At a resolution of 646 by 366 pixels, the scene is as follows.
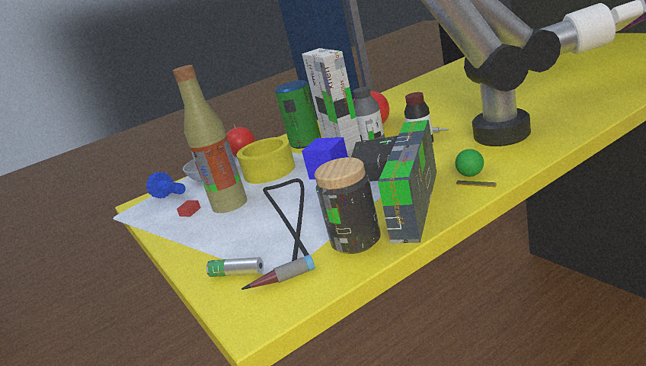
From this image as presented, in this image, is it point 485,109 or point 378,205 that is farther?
point 485,109

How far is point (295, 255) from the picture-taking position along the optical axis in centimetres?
63.8

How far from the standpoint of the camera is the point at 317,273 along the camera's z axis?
1.970 feet

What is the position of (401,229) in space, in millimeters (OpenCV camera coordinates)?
(94, 55, 607)

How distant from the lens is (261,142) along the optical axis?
94.8cm

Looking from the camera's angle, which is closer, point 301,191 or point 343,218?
point 343,218

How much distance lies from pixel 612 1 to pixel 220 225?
1.068 m

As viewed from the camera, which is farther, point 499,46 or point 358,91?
point 358,91

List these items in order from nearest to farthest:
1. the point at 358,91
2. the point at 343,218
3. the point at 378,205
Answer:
the point at 343,218 < the point at 378,205 < the point at 358,91

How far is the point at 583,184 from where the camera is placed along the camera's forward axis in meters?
1.478

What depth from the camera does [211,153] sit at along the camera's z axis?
30.43 inches

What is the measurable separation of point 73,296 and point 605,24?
223.7 cm

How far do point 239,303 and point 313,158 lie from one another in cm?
31.6

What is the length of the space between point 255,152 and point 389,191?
42.1 centimetres

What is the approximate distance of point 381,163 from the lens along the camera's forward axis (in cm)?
77.6

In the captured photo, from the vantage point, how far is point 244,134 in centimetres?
101.3

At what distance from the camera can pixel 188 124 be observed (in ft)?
2.500

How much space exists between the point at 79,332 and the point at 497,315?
1.553m

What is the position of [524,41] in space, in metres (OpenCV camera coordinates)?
(0.326, -0.228, 0.819)

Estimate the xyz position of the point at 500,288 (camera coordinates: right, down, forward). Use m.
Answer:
(0.576, 0.342, 1.642)

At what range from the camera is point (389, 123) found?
1.020m

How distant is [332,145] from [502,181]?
0.271 m

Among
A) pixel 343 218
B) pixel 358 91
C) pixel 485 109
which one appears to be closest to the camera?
pixel 343 218
